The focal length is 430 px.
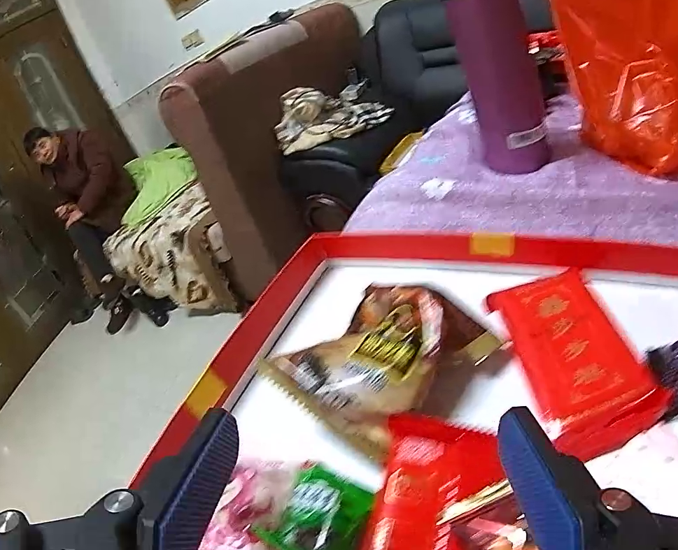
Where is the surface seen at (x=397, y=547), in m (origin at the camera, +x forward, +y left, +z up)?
(0.123, -0.018, -0.091)

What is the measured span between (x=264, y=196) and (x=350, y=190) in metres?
0.276

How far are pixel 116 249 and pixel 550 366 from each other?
205.8 cm

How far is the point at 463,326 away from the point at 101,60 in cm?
325.0

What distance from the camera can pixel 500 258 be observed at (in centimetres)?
23.8

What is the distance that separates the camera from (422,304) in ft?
0.617

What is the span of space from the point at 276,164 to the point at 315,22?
616mm

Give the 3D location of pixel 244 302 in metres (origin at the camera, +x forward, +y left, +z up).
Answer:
(1.663, 0.371, -0.104)

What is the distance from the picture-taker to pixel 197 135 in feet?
3.821

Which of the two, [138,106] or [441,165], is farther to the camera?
[138,106]

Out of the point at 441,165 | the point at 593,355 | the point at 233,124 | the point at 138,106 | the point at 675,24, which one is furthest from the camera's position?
the point at 138,106

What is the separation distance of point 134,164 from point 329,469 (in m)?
2.518

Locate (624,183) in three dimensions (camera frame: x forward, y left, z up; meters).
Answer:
(0.276, -0.219, 0.075)

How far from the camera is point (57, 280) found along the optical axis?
2372mm

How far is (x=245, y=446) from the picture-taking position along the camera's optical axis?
0.208 metres

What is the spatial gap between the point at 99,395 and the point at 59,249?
49.66 inches

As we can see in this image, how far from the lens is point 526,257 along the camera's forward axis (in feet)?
0.751

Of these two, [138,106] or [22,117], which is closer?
[22,117]

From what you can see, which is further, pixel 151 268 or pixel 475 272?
pixel 151 268

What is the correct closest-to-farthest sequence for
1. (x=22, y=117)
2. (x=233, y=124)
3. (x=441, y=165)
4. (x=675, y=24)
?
(x=675, y=24), (x=441, y=165), (x=233, y=124), (x=22, y=117)

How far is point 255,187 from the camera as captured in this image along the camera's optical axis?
1301 mm

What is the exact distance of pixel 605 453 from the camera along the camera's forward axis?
5.56 inches

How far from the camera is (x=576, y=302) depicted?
0.611ft
